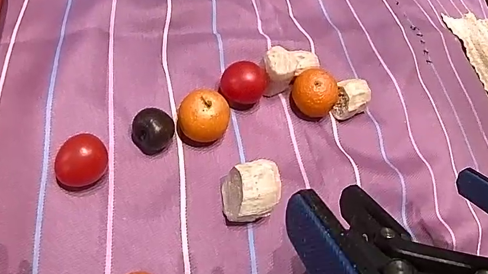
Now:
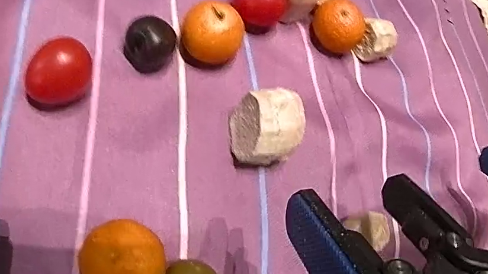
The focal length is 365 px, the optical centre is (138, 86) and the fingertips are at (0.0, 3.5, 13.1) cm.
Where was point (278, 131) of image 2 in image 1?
[257, 196]
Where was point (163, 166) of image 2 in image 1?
[169, 229]
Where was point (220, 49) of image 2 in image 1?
[209, 131]
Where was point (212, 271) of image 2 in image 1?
out of view
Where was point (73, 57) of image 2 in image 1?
[92, 149]
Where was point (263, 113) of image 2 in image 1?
[245, 183]
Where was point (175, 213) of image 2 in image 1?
[180, 265]
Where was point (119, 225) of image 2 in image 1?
out of view
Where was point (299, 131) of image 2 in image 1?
[276, 193]
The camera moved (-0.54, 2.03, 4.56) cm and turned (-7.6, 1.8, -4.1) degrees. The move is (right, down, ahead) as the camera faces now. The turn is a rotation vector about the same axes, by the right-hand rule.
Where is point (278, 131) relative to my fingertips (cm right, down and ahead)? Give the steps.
In image 1: (257, 196)
Lens distortion: large, but it mostly cancels out here
With the camera's turn undone = (257, 196) rotated by (7.6, -1.8, 4.1) degrees = (235, 152)
Parallax in x = 235 − 278 = -43 px
Pixels from centre = 235 − 138 = 97 px
Depth = (focal length × move right − pixels from centre × move ahead) / parallax = (365 × (-0.54) − 97 × 4.56) / (-43) = (-197.1 − 442.32) / (-43) = -639.42 / (-43) = 14.9 cm
Right of the camera ≈ 6.0 cm
Down from the camera ≈ 1.9 cm
From the fingertips = (right, down, depth) − fingertips = (6.0, 1.9, 14.9) − (0.0, 3.5, 13.1) = (6.0, -1.6, 1.8) cm
Between the fingers? no
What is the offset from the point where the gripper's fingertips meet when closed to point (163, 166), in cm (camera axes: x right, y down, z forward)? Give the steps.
In image 1: (169, 229)
Lens distortion: small
With the camera's turn undone = (169, 229) rotated by (7.6, -1.8, 4.1) degrees = (148, 177)
Parallax in x = 148 − 163 = -15 px
Pixels from centre = 148 − 138 = 10 px
Depth = (focal length × move right − pixels from centre × move ahead) / parallax = (365 × (-0.54) − 10 × 4.56) / (-15) = (-197.1 − 45.6) / (-15) = -242.7 / (-15) = 16.2 cm
Right of the camera = (x − centre x) × depth / focal length = (163 − 138) × 16.2 / 365 = 1.1 cm
Down from the camera = (y − centre y) × depth / focal length = (166 − 86) × 16.2 / 365 = 3.6 cm
From the fingertips = (right, down, depth) − fingertips = (1.1, 3.6, 16.2) − (0.0, 3.5, 13.1) = (1.1, 0.1, 3.1) cm
Between the fingers? no
